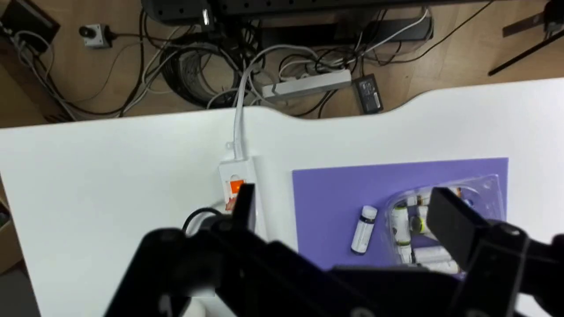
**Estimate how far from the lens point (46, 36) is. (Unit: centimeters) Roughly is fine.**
123

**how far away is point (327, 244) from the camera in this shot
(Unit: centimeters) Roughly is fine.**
54

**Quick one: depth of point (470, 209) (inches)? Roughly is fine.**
5

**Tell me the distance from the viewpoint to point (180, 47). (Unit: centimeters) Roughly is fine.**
120

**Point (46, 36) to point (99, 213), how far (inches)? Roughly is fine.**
41

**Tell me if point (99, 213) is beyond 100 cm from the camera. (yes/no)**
No

